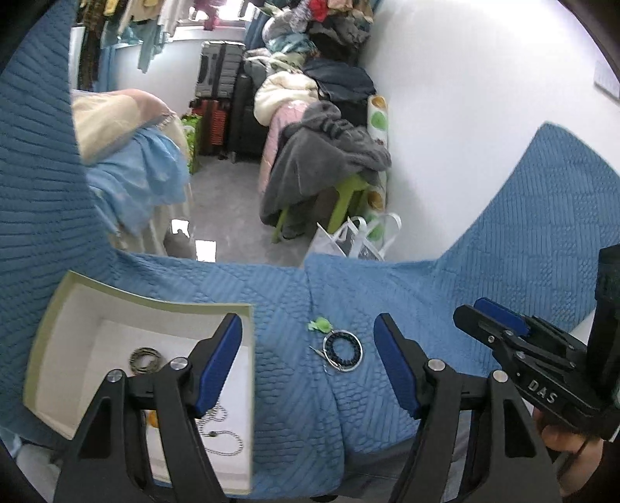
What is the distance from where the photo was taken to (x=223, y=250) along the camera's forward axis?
3.132 feet

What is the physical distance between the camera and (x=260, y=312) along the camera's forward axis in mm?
340

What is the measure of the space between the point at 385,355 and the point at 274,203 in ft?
2.91

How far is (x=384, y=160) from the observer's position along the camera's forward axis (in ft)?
2.29

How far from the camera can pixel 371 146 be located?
705 millimetres

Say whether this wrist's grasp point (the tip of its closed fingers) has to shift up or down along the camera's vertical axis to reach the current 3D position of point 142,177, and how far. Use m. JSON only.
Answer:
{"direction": "up", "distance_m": 0.205}

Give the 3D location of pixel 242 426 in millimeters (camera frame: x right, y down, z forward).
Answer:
(-75, 199, 217)

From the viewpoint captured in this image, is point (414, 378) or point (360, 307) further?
point (360, 307)

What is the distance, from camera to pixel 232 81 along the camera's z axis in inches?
44.54

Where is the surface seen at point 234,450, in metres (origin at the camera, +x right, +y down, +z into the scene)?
(-0.082, 0.221, 0.192)

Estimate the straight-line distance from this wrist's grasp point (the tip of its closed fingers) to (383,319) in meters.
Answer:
0.04

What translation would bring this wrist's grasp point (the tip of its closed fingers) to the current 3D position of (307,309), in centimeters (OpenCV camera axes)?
(0.0, 4.8, 22.7)

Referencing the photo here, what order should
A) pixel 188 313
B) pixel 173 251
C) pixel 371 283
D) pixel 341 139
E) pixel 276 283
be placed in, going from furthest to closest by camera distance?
1. pixel 173 251
2. pixel 341 139
3. pixel 371 283
4. pixel 276 283
5. pixel 188 313

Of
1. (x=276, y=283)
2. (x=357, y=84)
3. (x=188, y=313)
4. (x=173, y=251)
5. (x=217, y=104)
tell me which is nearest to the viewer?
(x=188, y=313)

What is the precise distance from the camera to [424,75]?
2.137ft

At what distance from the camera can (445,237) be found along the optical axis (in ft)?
2.12

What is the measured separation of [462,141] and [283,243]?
0.82m

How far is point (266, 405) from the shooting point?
0.808ft

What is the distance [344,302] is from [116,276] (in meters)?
0.39

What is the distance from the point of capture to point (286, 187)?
2.769 ft

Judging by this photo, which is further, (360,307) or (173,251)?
(173,251)

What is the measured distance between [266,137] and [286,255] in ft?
2.78

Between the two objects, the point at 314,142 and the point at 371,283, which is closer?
the point at 371,283

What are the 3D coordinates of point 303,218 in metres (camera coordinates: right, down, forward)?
(-0.019, -0.161, 1.036)

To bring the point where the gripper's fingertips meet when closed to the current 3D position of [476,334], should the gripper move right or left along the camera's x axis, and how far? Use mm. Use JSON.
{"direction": "right", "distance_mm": 118}

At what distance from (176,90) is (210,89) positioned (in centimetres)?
69.0

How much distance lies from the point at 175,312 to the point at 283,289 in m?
0.19
